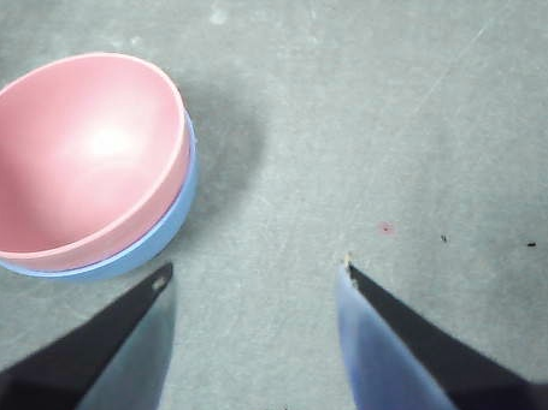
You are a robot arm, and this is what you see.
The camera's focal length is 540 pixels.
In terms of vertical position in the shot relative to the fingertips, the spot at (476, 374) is further down.
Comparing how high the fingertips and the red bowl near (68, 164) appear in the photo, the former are lower.
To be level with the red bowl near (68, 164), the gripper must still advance 0.266 metres.
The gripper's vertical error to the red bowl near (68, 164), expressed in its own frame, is 0.065 metres down.
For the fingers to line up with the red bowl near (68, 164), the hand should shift 0.138 metres to the left.
